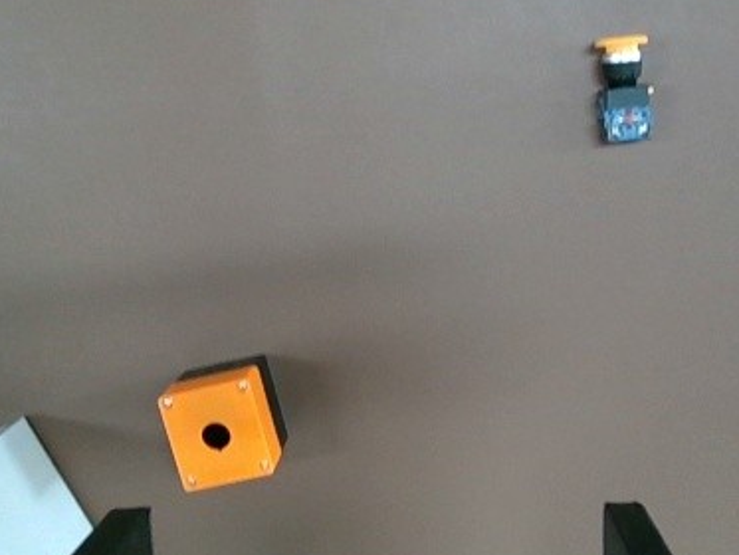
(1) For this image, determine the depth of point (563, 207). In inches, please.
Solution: 23.4 in
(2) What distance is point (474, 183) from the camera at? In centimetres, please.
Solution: 59.7 cm
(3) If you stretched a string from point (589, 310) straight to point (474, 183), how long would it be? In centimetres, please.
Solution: 13.9 cm
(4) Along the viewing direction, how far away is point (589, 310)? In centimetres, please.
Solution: 61.1 cm
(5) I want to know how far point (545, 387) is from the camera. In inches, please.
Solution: 24.7 in
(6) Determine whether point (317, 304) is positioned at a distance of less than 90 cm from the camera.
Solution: Yes
